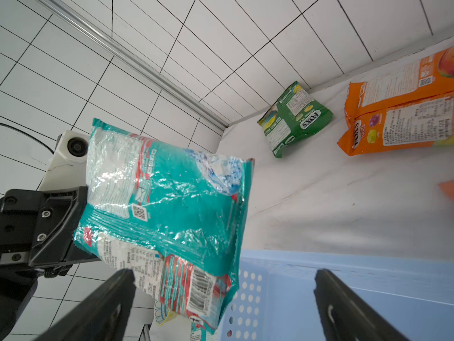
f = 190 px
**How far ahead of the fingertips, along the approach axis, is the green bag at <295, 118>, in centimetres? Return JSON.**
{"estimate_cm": 36.0}

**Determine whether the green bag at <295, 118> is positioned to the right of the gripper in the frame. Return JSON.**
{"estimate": true}

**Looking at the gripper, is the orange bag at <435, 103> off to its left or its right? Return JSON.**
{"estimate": "right"}

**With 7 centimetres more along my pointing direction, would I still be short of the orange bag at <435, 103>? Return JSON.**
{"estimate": true}

